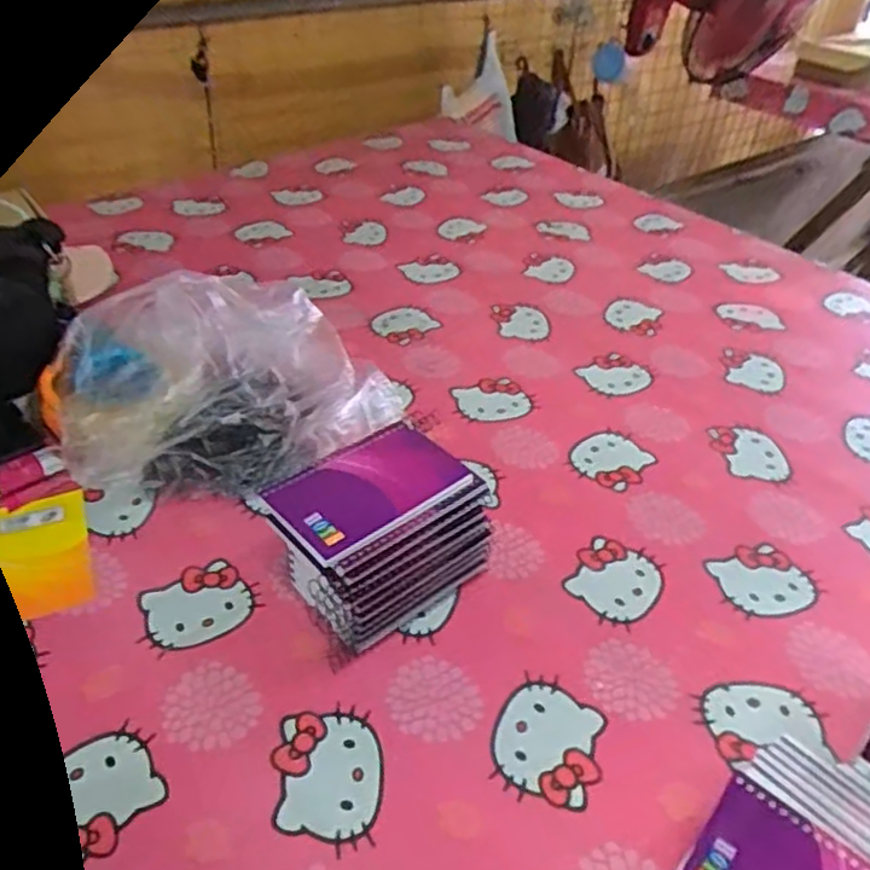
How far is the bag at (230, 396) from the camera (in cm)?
74.0
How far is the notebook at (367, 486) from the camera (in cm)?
54.4
